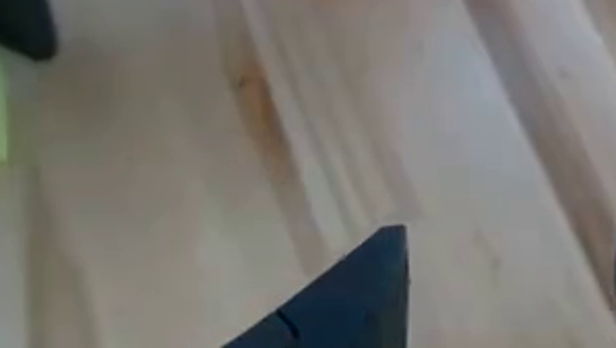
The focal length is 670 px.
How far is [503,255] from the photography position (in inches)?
9.45

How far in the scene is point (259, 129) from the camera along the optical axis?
28.3 centimetres

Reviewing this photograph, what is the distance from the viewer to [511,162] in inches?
9.73

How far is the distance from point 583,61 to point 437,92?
59mm

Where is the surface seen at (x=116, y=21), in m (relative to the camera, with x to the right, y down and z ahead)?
(-0.082, -0.068, 0.318)

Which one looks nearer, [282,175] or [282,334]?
[282,334]

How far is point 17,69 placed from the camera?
0.328 meters

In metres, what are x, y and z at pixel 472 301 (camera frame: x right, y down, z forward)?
(0.060, 0.046, 0.240)

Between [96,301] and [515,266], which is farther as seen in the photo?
[96,301]

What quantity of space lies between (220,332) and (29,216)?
0.097 m

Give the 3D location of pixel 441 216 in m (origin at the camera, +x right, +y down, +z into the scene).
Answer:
(0.051, 0.016, 0.251)

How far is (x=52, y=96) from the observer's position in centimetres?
31.8

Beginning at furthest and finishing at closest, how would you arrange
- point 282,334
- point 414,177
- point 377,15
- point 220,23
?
point 220,23
point 377,15
point 414,177
point 282,334

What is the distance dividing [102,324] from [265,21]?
0.136 meters

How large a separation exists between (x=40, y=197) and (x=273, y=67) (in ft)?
0.359

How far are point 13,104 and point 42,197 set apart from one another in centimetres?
4.7

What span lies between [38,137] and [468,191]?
18.4 cm

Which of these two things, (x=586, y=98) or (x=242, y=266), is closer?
(x=586, y=98)

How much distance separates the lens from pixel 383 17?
0.278 m

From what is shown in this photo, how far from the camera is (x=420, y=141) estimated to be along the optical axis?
0.854 ft

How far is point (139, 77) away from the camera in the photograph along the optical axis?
1.006 feet

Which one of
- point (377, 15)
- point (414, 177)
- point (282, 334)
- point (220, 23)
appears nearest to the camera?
point (282, 334)

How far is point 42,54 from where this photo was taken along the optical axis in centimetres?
30.9
